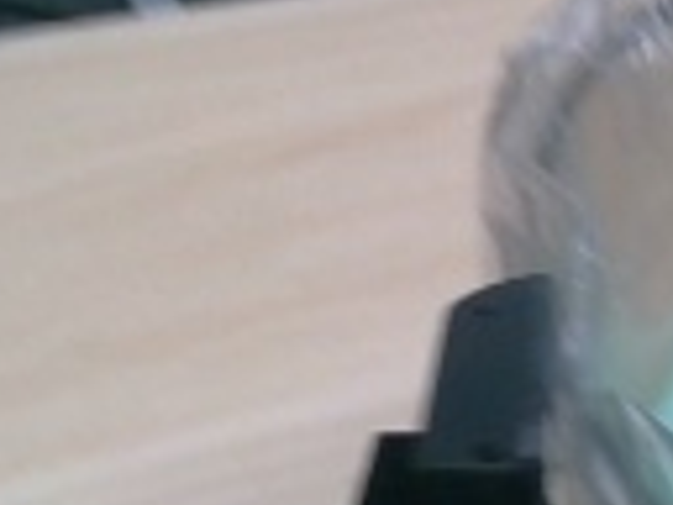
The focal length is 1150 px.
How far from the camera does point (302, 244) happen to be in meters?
0.379

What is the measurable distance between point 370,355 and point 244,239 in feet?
0.219

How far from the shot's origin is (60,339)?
351 mm

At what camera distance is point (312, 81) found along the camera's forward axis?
17.86 inches

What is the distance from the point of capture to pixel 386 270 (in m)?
0.369

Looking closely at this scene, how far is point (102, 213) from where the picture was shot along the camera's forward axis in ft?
1.295

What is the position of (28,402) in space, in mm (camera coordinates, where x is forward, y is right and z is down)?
(333, -82, 41)

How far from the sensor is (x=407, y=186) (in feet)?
1.320

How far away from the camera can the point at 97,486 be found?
308 mm

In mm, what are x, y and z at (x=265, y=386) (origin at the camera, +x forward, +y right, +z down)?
(333, -19, 38)

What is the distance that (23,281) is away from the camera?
0.371 meters

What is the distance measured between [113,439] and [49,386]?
28mm

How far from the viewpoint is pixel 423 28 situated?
483mm

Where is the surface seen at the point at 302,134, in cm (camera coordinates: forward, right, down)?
(42.7, -1.0, -4.3)

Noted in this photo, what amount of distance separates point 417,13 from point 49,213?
7.22 inches
